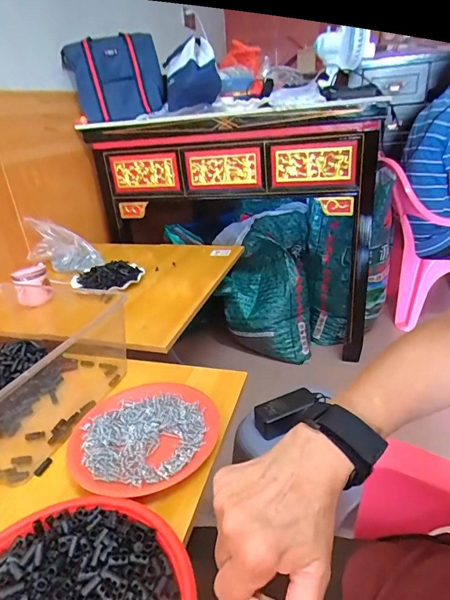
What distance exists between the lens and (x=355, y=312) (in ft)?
5.121

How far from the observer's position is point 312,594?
0.245 meters

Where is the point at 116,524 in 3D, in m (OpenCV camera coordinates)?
(-0.110, 0.228, 0.394)

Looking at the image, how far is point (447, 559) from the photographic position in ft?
1.175

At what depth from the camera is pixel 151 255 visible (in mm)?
1366

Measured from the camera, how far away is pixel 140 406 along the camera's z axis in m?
0.577

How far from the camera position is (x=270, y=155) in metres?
1.212

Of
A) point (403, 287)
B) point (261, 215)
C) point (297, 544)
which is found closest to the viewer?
point (297, 544)

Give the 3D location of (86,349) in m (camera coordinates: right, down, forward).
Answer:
(-0.265, 0.095, 0.743)

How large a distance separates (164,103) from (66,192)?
18.40 inches

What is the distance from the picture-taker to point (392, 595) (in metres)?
0.365

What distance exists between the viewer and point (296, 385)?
1.569m

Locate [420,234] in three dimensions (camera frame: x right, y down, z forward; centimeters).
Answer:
(74.9, -25.1, 148.8)

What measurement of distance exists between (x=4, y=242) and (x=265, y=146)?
2.661ft

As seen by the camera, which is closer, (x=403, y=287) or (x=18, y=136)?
(x=18, y=136)

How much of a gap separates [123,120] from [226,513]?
1.309m

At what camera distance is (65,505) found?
42.5 cm

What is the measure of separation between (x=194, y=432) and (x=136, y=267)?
628 millimetres

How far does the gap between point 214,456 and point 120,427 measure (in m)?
0.151

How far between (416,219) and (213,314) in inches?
35.30

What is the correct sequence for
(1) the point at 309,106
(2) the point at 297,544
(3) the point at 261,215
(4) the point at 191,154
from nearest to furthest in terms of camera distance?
(2) the point at 297,544, (1) the point at 309,106, (4) the point at 191,154, (3) the point at 261,215

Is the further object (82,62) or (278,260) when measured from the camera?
(278,260)
